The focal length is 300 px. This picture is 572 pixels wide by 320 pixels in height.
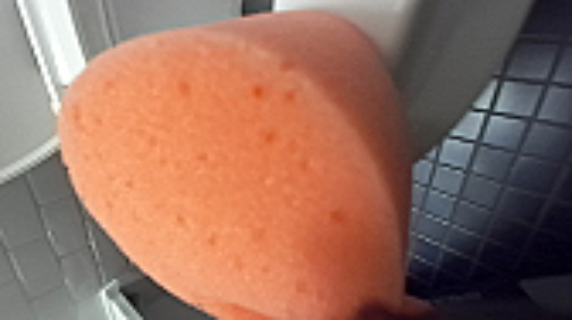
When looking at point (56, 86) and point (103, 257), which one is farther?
point (103, 257)

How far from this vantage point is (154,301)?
94.3cm

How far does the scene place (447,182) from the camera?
1.660ft

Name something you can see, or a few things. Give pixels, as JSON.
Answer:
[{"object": "sponge", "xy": [229, 171]}]

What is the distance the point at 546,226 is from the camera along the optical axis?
0.432 metres

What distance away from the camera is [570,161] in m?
0.391

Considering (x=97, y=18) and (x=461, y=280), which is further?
(x=461, y=280)

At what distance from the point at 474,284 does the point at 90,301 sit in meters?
0.938

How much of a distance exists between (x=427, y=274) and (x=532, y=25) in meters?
0.454

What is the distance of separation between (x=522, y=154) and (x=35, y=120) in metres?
0.670

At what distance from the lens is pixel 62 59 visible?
358 mm

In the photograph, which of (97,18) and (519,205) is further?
(519,205)

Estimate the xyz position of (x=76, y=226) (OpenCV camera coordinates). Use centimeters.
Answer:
(-50.3, 15.9, 73.9)

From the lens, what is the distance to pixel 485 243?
0.499 m

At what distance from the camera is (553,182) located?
1.345 feet

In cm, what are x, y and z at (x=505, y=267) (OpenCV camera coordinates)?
(37.8, 17.4, 49.0)

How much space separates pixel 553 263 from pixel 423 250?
188 millimetres

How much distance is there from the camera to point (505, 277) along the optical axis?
495 millimetres
